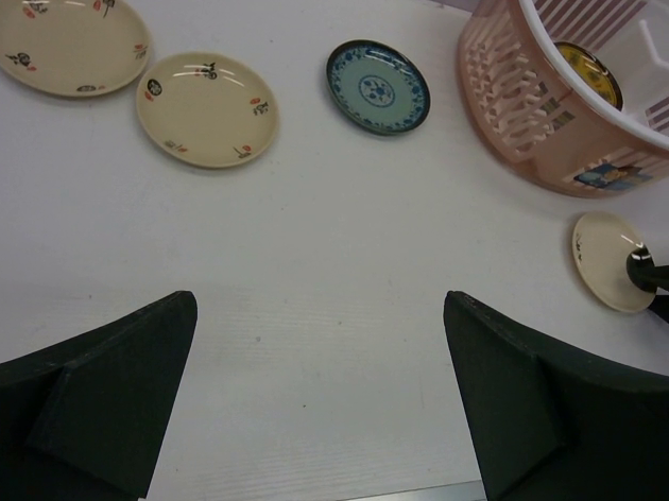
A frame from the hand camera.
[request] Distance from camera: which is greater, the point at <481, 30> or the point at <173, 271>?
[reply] point at <481, 30>
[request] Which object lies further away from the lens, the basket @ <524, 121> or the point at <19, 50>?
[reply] basket @ <524, 121>
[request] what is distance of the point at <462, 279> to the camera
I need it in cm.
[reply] 49.2
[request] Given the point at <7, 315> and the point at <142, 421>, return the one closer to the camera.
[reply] point at <142, 421>
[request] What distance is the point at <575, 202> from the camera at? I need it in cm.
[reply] 60.4
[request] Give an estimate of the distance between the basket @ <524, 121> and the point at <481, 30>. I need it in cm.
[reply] 15.3
